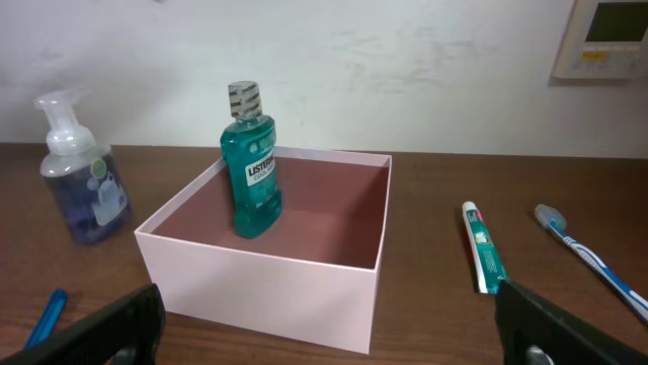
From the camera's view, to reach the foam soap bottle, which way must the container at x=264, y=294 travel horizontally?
left
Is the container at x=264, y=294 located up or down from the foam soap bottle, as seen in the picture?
down
